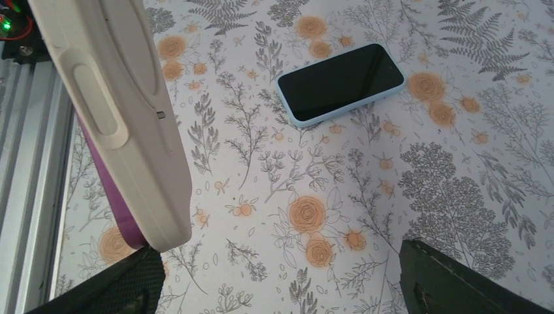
Query: Can you estimate how long the blue-cased phone is? (in centimetres) Answer in a sentence.
Result: From one end to the other, the blue-cased phone is roughly 15.1cm.
Query: Of the blue-cased phone and the cream phone case, which one is farther from the camera? Answer in a sentence.
Result: Between the blue-cased phone and the cream phone case, the one that lies farther from the camera is the blue-cased phone.
Query: Based on this photo, what's the distance between the blue-cased phone at pixel (340, 82) and the cream phone case at pixel (123, 131)? (in centimetres) Answer in a sentence.
Result: The 3D distance between the blue-cased phone and the cream phone case comes to 30.1cm.
Query: I want to know how far the floral table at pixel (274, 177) is from the purple strip at pixel (118, 210). (in centimetres) Answer in a sentence.
Result: The vector from the floral table to the purple strip has a length of 23.2cm.
